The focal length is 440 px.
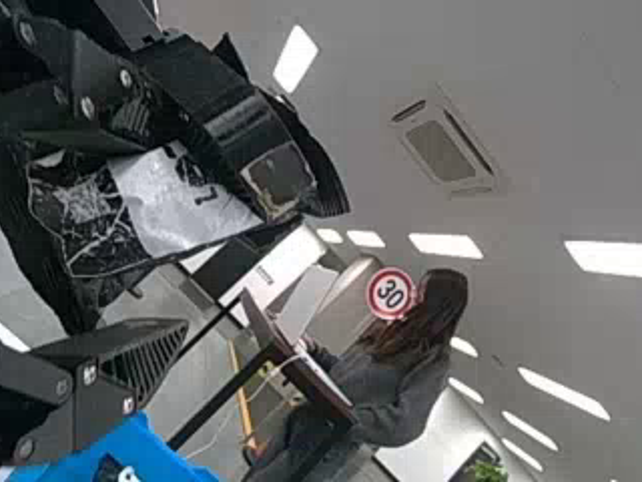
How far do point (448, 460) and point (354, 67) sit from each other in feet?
27.07

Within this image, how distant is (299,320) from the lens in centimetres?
129.6

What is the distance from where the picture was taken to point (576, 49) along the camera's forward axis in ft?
6.16

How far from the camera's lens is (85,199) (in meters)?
0.15

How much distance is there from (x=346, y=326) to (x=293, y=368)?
5.49m

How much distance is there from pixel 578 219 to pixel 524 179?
0.41 meters

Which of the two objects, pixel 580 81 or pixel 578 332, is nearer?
pixel 580 81

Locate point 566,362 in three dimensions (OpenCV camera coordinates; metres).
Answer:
(2.521, 1.247, 4.388)

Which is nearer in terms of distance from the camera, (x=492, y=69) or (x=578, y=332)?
(x=492, y=69)

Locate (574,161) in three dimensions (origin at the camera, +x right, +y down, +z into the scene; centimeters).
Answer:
(139.7, -43.6, 235.1)

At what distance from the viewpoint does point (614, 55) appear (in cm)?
176.5

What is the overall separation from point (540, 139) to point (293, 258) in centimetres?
673.3

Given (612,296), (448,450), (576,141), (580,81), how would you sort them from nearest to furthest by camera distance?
(580,81) → (576,141) → (612,296) → (448,450)

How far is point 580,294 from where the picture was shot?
328.8 centimetres

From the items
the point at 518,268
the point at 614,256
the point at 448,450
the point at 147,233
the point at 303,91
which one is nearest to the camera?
the point at 147,233

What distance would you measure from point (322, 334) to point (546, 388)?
3100 millimetres

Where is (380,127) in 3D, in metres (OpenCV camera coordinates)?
(0.525, -1.001, 3.830)

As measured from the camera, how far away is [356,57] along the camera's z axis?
3336 millimetres

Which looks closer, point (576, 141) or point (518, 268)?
point (576, 141)

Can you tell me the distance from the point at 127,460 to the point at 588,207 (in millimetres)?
2767

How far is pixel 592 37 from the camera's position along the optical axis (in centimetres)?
178.0

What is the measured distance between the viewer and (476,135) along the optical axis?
286.7 cm

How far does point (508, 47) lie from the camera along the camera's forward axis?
2148 mm
